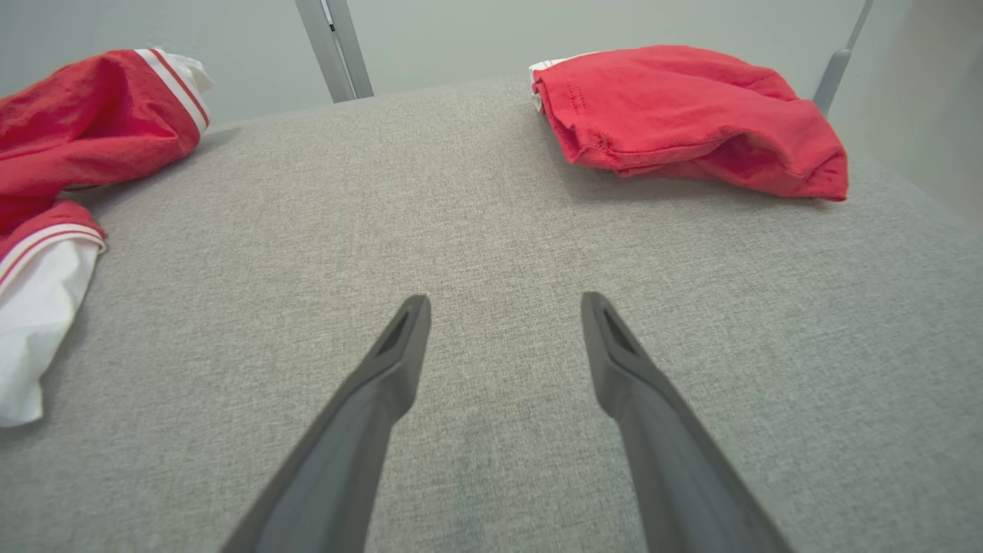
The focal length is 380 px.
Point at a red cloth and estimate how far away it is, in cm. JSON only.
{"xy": [673, 112], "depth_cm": 19.7}
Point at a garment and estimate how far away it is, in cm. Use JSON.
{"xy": [110, 120], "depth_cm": 26.4}
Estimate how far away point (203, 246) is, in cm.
21.5
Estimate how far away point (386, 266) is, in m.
0.193
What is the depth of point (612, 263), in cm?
18.5
